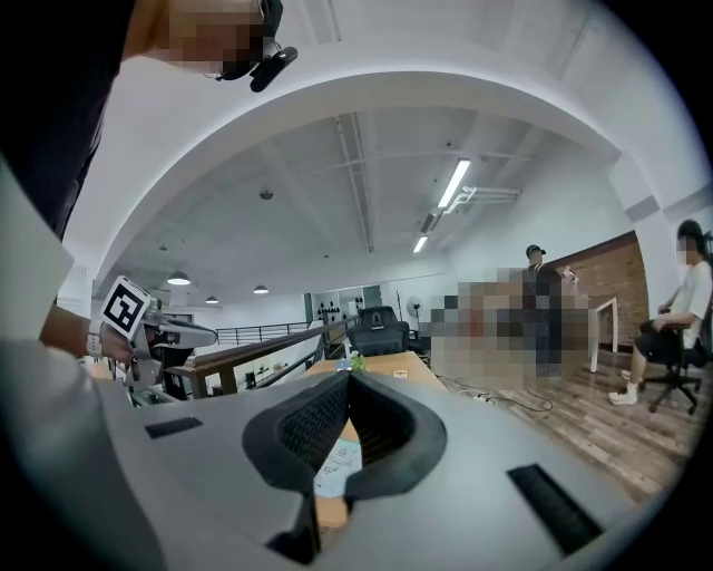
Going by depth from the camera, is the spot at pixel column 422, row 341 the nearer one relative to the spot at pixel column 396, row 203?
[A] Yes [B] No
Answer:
A
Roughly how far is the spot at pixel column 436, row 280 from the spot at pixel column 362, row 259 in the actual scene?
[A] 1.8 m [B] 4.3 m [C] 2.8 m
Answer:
C
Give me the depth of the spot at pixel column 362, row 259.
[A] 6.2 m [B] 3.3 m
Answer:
A
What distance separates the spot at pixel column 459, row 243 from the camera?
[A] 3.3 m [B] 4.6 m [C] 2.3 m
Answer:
B
